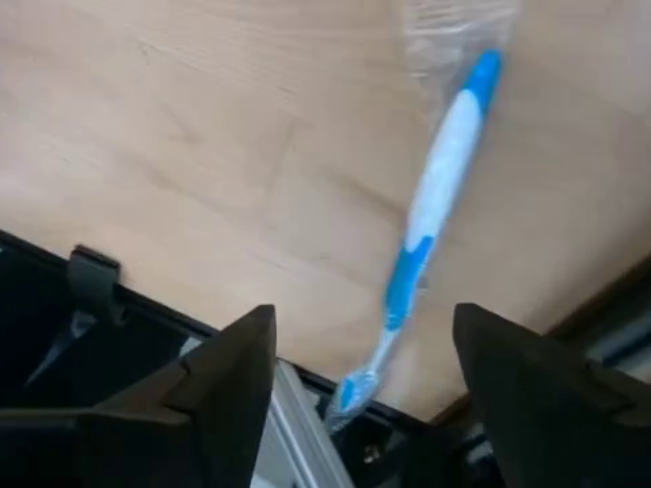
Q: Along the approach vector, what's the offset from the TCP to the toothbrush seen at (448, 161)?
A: 2.1 inches.
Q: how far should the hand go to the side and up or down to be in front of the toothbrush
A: 1.3 inches right; 1.2 inches up.
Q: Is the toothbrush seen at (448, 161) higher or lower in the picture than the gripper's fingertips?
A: Higher.
